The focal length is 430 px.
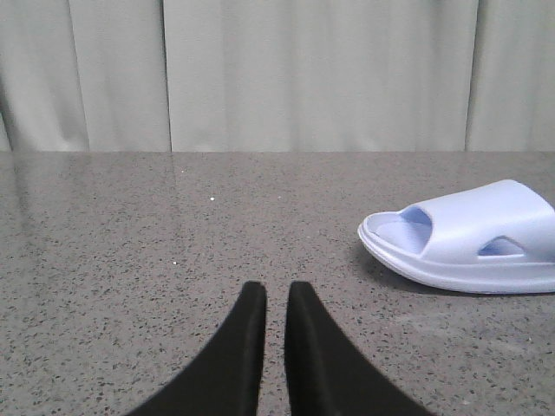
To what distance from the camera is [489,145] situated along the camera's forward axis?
2.113 feet

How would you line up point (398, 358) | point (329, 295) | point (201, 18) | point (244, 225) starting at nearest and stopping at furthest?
point (398, 358)
point (329, 295)
point (244, 225)
point (201, 18)

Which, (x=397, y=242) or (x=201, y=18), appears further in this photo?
(x=201, y=18)

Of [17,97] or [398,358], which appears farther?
[17,97]

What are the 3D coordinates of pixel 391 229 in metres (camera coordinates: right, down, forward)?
(0.091, 0.031, 0.341)

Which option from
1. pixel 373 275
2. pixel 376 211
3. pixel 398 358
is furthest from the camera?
pixel 376 211

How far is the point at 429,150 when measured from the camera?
64.9 cm

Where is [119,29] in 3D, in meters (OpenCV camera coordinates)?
(-0.212, -0.215, 0.577)

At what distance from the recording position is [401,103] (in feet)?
2.051

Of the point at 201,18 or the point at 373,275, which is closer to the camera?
the point at 373,275

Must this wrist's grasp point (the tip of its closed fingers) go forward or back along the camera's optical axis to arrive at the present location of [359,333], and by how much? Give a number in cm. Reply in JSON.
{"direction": "forward", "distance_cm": 14.1}

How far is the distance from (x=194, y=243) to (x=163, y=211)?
0.085 metres

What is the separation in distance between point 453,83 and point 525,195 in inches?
13.80

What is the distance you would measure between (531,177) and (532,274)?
0.289m

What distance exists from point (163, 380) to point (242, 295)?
0.491 feet

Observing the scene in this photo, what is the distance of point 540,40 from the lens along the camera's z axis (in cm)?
59.6

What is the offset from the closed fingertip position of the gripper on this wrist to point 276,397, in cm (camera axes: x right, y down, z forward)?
(0.0, 6.9, 9.6)

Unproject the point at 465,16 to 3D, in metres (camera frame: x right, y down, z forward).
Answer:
(0.252, -0.234, 0.581)

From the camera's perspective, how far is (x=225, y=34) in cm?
58.2

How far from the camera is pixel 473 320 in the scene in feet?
0.883

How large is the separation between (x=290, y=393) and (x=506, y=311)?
0.757ft

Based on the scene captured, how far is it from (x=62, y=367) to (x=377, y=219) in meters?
0.236

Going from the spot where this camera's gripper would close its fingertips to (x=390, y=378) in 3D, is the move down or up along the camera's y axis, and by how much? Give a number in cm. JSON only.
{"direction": "down", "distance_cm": 6.5}

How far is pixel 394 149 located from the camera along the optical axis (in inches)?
25.52

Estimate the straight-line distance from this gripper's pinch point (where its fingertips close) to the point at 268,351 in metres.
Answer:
0.139

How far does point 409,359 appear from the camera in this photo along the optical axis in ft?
0.778

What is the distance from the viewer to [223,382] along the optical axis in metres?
0.068
